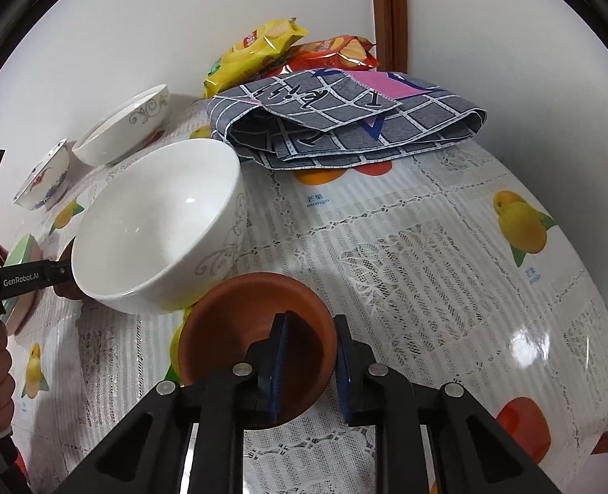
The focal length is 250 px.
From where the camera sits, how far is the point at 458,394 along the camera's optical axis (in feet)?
0.190

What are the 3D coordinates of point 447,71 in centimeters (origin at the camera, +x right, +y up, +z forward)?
(25.6, 32.5, 32.1)

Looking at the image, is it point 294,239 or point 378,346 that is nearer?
point 378,346

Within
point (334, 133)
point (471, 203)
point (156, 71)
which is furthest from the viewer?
point (156, 71)

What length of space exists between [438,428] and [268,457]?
3.29 inches

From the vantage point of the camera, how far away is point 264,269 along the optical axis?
156mm

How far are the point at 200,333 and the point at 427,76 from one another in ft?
1.823

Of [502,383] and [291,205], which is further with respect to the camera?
[291,205]

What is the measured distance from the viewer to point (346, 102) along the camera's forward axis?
0.759 feet

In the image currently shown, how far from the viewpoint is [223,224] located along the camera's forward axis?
10.8 cm

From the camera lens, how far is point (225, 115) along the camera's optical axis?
167 mm

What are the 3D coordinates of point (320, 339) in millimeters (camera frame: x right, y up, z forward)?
(7, -38, 100)

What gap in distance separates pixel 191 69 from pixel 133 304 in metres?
0.486

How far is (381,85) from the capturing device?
0.231 meters

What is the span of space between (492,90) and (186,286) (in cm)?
45.4

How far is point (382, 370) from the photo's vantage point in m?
0.074

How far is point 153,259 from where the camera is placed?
161 millimetres

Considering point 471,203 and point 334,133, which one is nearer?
point 471,203

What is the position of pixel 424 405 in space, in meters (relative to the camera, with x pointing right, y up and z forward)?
(0.037, -0.048, 0.059)

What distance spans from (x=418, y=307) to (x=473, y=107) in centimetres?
19.6

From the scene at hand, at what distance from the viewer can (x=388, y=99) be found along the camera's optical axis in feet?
0.712

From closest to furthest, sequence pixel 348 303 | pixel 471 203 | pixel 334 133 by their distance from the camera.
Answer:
1. pixel 348 303
2. pixel 471 203
3. pixel 334 133

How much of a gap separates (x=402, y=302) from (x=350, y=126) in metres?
0.159
